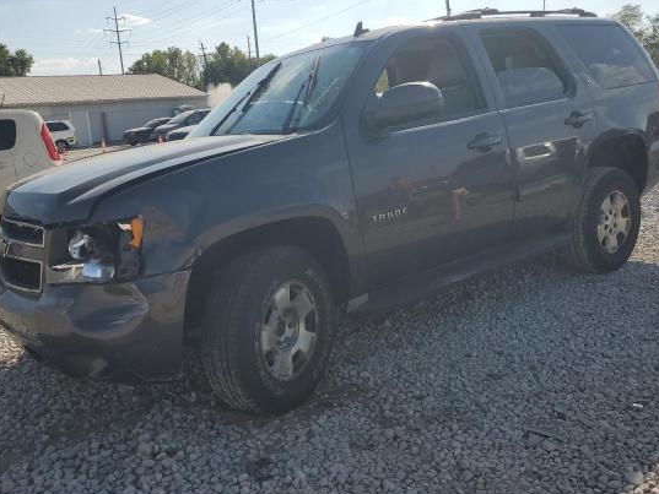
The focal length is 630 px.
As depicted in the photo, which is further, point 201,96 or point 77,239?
point 201,96

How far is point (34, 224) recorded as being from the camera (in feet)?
9.47

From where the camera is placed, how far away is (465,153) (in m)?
3.83

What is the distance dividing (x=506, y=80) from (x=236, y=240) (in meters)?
2.34

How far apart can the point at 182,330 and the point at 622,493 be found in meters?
1.93

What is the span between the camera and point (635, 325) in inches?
160

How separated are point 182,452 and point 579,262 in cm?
341

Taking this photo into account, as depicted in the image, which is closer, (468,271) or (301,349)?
(301,349)

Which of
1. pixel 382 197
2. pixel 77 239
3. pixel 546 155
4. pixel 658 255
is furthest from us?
pixel 658 255

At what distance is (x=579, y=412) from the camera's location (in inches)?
120

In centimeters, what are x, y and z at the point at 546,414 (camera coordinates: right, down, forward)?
(105, 81, 306)

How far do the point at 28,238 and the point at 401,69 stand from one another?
2.47m

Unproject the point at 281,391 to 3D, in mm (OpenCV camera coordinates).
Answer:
(-234, 707, 3091)

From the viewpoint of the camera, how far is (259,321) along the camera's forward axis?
2949mm

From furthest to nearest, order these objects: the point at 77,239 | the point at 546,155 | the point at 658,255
the point at 658,255 → the point at 546,155 → the point at 77,239

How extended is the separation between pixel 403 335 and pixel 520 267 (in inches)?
67.6

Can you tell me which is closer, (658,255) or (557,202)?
(557,202)

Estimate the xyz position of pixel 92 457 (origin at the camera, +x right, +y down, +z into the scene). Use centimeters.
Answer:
(-110, 98, 294)

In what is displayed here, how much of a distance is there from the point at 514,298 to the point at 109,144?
143ft

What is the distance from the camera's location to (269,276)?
299 centimetres

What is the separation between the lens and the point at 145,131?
108ft

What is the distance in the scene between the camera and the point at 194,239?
2.77m

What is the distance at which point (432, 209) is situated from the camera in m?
3.67
